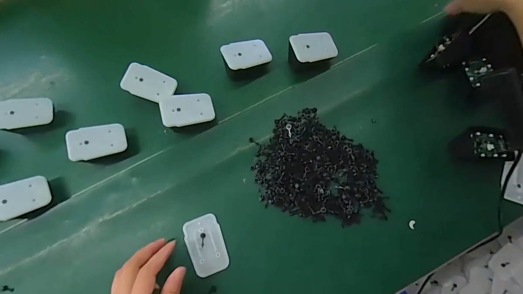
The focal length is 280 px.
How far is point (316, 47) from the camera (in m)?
0.394
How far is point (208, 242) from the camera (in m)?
0.351
